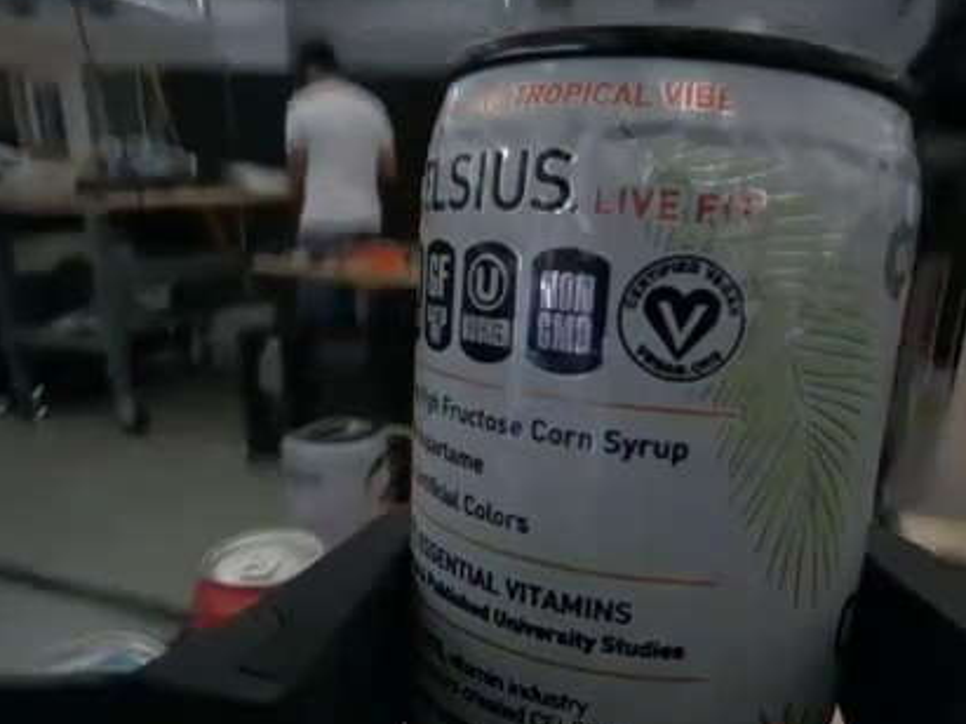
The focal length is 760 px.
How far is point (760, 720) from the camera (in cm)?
7.7
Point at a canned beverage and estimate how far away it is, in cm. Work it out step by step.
Pixel: (259, 560)
Endpoints: (193, 604), (300, 531)
Size in the image = sqrt((300 - 193)^2 + (604 - 531)^2) = 130 px
Physical size: about 6.3 cm
Depth = focal length * physical size / size in the image = 760 * 6.3 / 130 = 36.8 cm
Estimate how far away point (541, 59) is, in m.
0.070
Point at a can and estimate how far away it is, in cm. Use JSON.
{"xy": [671, 177], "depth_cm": 6.6}
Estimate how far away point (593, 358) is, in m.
0.070
